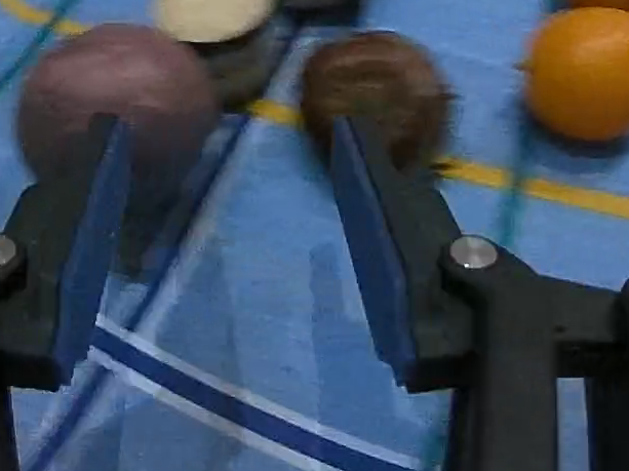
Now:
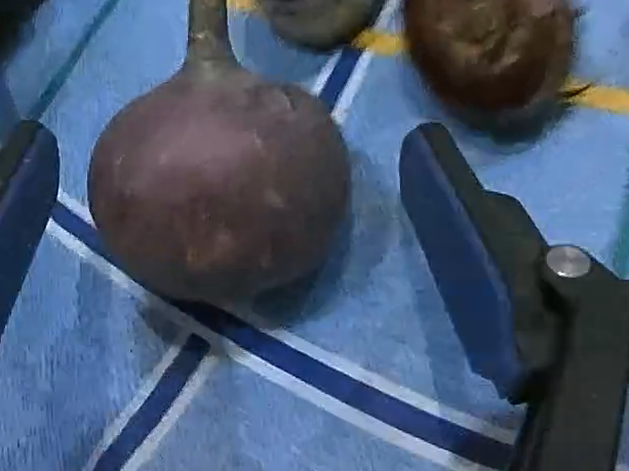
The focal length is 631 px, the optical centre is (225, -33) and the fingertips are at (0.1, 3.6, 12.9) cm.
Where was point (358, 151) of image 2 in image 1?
[250, 205]
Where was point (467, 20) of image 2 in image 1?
[356, 96]
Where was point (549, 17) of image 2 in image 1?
[427, 100]
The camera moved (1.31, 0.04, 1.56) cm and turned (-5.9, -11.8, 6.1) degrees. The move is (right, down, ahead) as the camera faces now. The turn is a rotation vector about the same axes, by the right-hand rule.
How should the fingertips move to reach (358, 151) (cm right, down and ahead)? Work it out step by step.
Match in image 1: (250, 205)
Lens distortion: too large to triangulate
Estimated depth ≈ 13.9 cm
Right of the camera ≈ 3.1 cm
Down from the camera ≈ 4.2 cm
From the fingertips = (right, down, depth) - fingertips = (3.1, 4.2, 13.9) - (0.1, 3.6, 12.9) = (3.0, 0.6, 1.0) cm
Is that point where the fingertips would close? maybe
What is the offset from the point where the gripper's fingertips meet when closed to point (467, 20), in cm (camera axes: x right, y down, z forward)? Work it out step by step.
Match in image 1: (356, 96)
Lens distortion: too large to triangulate
Estimated depth ≈ 12.5 cm
Right of the camera ≈ 5.1 cm
Down from the camera ≈ 1.1 cm
From the fingertips = (right, down, depth) - fingertips = (5.1, 1.1, 12.5) - (0.1, 3.6, 12.9) = (5.0, -2.5, -0.4) cm
Is that point where the fingertips would close? no
